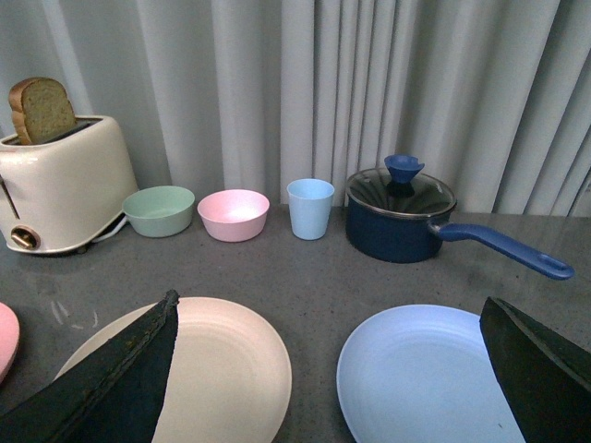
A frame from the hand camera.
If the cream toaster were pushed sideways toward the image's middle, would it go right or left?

right

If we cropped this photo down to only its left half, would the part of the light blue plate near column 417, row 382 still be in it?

no

